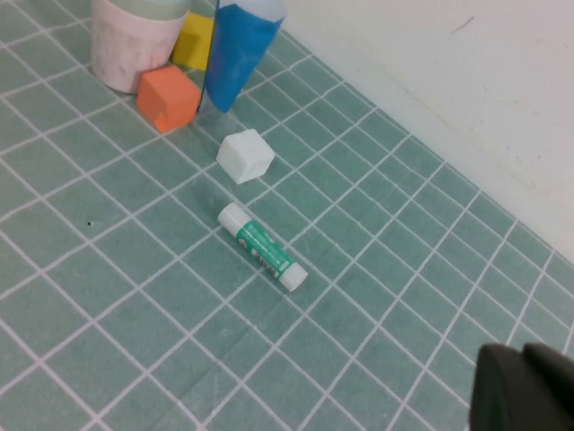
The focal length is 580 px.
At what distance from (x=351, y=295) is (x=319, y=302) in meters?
0.033

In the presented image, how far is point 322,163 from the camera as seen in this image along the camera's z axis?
0.572 m

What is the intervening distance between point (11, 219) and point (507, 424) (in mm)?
389

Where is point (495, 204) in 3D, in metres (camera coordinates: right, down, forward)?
(0.229, -0.012, 0.647)

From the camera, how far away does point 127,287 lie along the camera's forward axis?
0.404 metres

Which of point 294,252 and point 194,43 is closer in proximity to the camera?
point 294,252

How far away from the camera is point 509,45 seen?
0.574 metres

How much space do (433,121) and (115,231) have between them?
384mm

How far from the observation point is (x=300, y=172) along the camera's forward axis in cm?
55.2

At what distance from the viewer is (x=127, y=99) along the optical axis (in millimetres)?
519

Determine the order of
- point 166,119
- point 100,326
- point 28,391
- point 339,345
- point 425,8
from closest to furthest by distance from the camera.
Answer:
point 28,391
point 100,326
point 339,345
point 166,119
point 425,8

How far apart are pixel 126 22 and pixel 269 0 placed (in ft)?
0.374

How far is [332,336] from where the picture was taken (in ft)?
1.471

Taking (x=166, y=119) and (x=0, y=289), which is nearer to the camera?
(x=0, y=289)

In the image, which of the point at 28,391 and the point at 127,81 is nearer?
the point at 28,391

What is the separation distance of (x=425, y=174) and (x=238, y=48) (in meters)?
0.263

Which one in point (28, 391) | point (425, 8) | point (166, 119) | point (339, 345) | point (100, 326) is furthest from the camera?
point (425, 8)

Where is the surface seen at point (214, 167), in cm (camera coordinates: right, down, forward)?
(-6.4, -4.2, 51.0)

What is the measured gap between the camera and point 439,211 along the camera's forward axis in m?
0.601

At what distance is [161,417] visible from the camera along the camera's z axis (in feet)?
1.176

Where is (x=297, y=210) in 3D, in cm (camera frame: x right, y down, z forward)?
(0.9, -0.4, 51.8)

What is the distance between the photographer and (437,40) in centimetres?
60.8

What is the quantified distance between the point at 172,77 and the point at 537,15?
1.111ft
